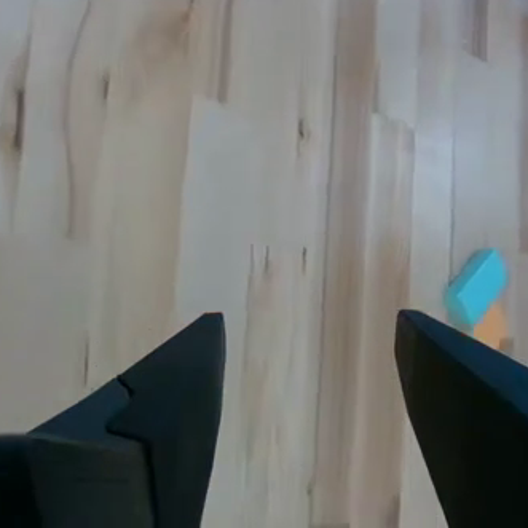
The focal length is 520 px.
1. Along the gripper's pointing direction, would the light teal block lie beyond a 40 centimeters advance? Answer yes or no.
No.
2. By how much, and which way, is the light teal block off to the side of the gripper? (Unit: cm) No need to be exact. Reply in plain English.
Approximately 14 centimeters to the right.
